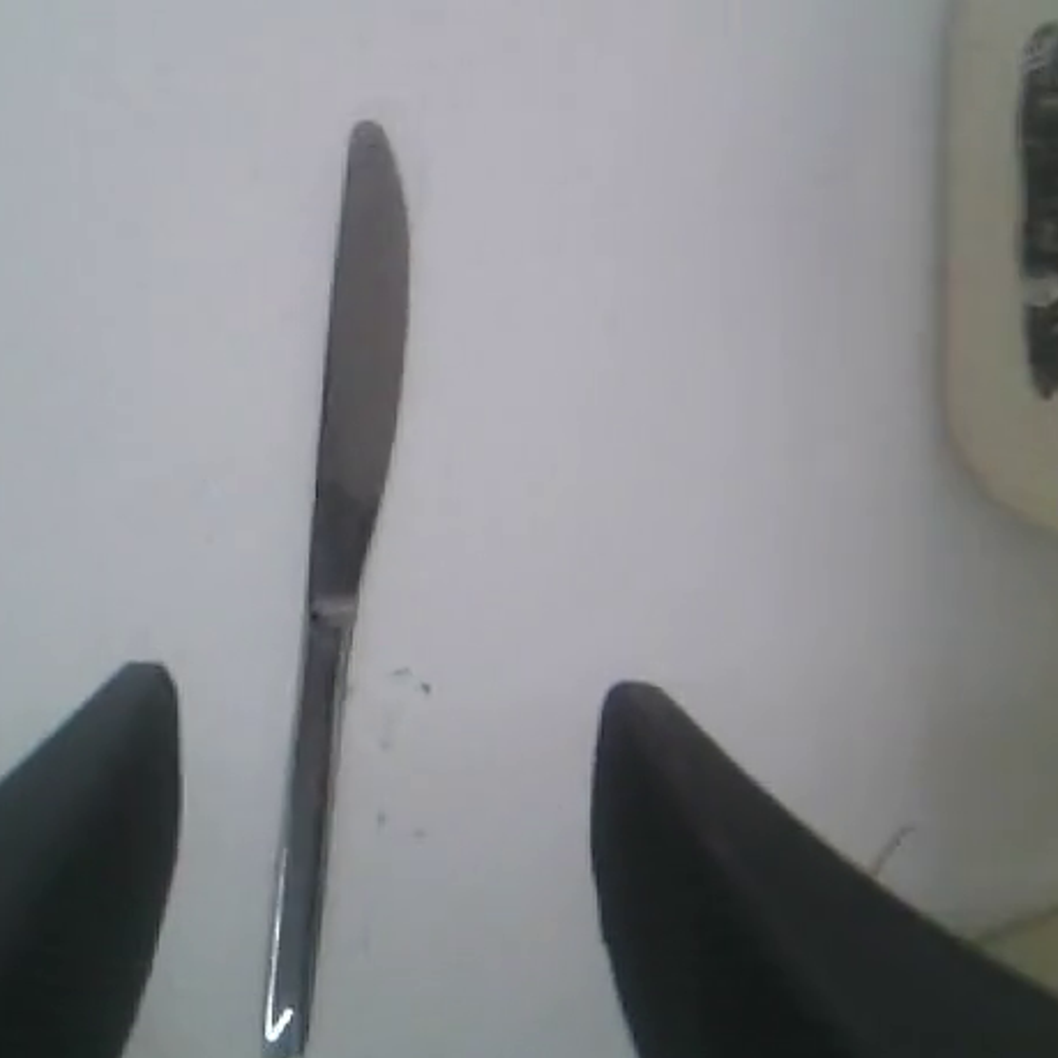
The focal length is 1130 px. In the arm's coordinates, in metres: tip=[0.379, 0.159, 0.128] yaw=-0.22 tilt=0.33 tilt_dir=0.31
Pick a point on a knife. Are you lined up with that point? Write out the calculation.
Knife: at (372, 270)
Where the gripper would land: (227, 543)
Offset right in the picture ≈ 0.031 m
Offset up in the picture ≈ 0.057 m
Picture right, in the arm's axes = (cos(yaw), sin(yaw)) = (cos(-0.22), sin(-0.22)) = (0.976, -0.218)
Picture up, in the arm's axes = (-sin(yaw), cos(yaw)) = (0.218, 0.976)
Move = offset right × picture right + offset up × picture up = 0.031 × (0.976, -0.218) + 0.057 × (0.218, 0.976) = (0.043, 0.049) m
New position = tip + move = (0.379, 0.159) + (0.043, 0.049) = (0.422, 0.208) m
Distance to move = √(0.043² + 0.049²) = 0.065 m
Lined up (within 0.02 m)? 0.065 ≥ 0.02, so no
